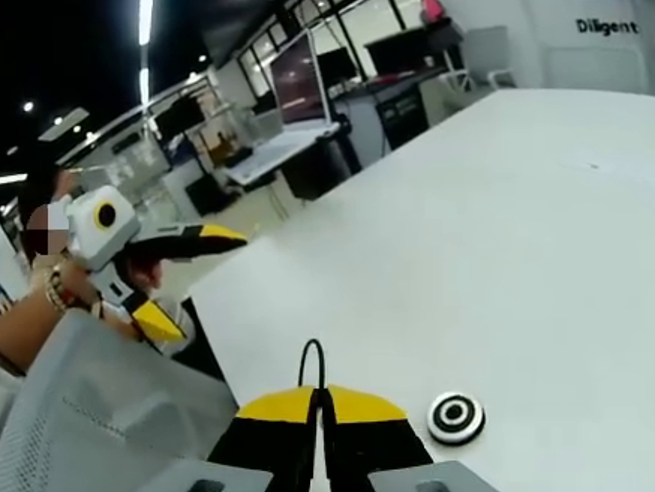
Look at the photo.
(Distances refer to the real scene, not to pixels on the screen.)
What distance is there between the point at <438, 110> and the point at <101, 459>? 259.8 cm.
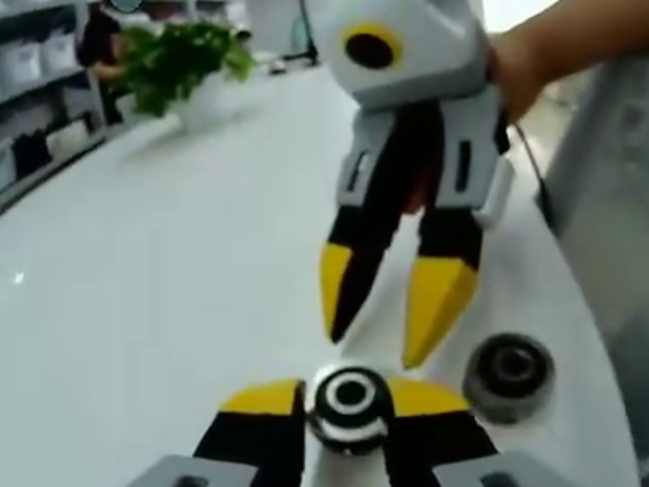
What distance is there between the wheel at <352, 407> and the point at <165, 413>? 10.2 cm.
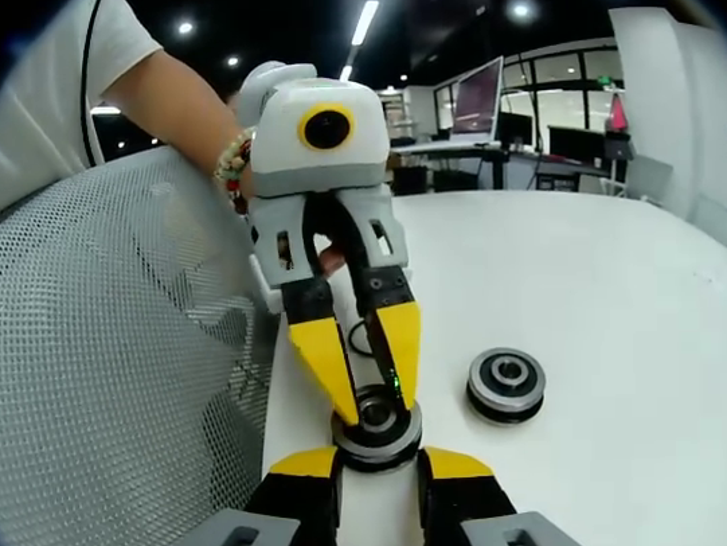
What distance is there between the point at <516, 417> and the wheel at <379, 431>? 6.7 cm.
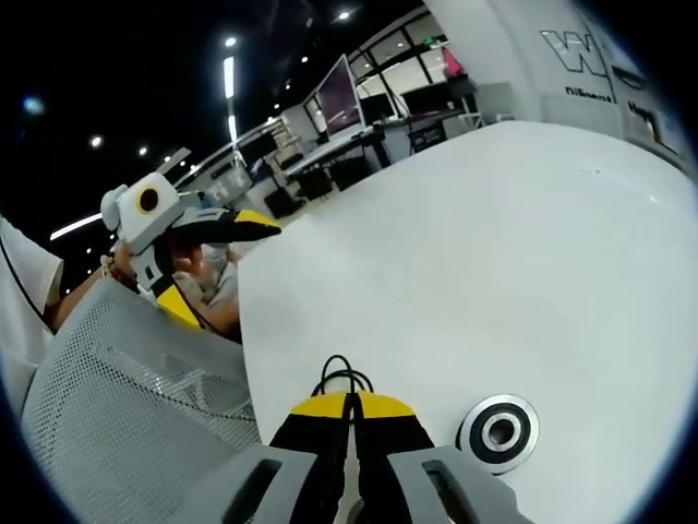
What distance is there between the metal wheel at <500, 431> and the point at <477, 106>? 262.1 cm.
